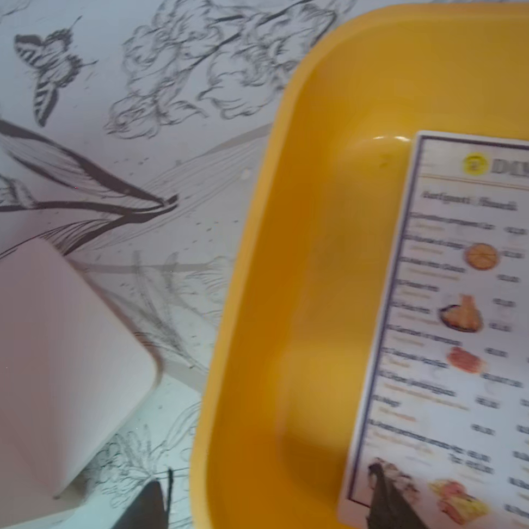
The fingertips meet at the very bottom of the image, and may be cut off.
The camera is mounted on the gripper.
- In which lateral direction, left or right, does the Special Menu sheet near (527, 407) sit relative to the gripper? Use a full sentence.
- In the photo, the Special Menu sheet is found to the right of the gripper.
- How far forward is the Special Menu sheet, measured from the fingertips along where the gripper points in millimeters? No need to be exact. Use a full sentence.
- Ignoring sideways offset, the Special Menu sheet is ahead of the fingertips along the tool axis by 79 mm.
